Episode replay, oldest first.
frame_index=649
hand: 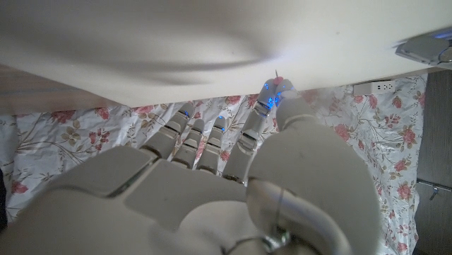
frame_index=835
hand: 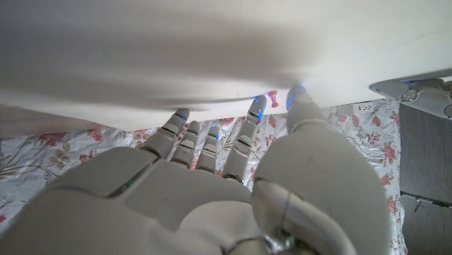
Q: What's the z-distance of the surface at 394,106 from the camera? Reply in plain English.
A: The range from the camera to the surface at 394,106 is 75.8 cm.
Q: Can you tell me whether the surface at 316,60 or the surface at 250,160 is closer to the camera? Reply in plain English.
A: In the depth comparison of the surface at 316,60 and the surface at 250,160, the closer one is the surface at 316,60.
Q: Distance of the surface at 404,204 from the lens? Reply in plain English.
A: Measured from the camera, the surface at 404,204 is 147.9 cm away.
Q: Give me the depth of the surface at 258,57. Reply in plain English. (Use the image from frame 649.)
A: As far as I can tell, the surface at 258,57 is 13.7 cm from the camera.
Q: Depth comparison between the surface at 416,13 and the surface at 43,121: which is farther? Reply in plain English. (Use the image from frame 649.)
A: Comparing the surface at 43,121 and the surface at 416,13, the more distant object is the surface at 43,121.
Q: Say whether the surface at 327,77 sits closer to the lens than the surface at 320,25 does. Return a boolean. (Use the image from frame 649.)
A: False
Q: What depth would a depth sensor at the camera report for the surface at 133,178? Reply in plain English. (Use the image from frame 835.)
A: Along the camera's viewing axis, the surface at 133,178 is 6.1 cm out.
